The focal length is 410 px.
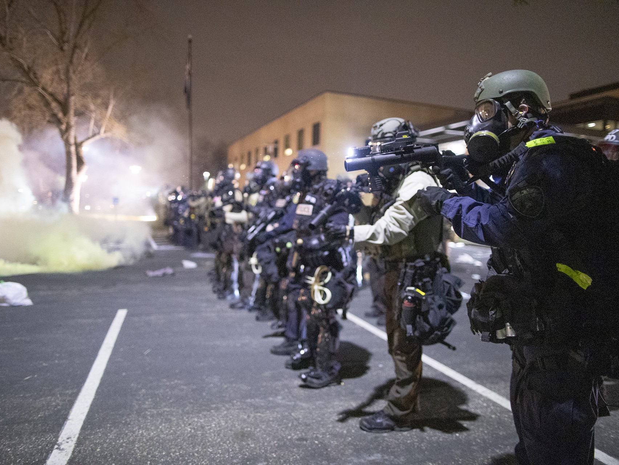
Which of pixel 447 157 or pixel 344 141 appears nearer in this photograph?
pixel 447 157

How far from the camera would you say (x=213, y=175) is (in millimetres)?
9385

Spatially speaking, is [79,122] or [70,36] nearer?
[70,36]

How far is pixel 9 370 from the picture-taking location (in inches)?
146

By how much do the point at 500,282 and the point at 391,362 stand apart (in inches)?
114

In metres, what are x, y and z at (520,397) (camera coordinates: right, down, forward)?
(0.97, 0.76, 1.90)

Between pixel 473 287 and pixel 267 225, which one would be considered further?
pixel 267 225

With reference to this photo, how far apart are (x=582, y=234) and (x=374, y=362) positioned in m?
3.16

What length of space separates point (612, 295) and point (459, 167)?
89 centimetres

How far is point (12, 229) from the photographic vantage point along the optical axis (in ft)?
14.3

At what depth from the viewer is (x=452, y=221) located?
197 centimetres

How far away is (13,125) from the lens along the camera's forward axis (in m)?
7.26

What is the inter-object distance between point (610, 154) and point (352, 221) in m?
2.35

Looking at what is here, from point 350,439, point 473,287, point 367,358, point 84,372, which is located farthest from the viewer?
point 367,358

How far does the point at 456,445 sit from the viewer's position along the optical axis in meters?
2.87

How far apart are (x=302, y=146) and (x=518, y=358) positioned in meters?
27.1

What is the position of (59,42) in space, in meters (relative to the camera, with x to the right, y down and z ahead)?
(-7.22, -5.48, 11.55)

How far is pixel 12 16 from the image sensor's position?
146 inches

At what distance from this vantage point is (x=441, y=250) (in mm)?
3385

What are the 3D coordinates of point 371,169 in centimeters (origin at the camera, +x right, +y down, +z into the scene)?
(36, -37, 240)

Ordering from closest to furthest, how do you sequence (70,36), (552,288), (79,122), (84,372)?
1. (552,288)
2. (84,372)
3. (70,36)
4. (79,122)

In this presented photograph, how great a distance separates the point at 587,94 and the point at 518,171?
42.2 feet

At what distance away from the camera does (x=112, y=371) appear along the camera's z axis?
3.99m
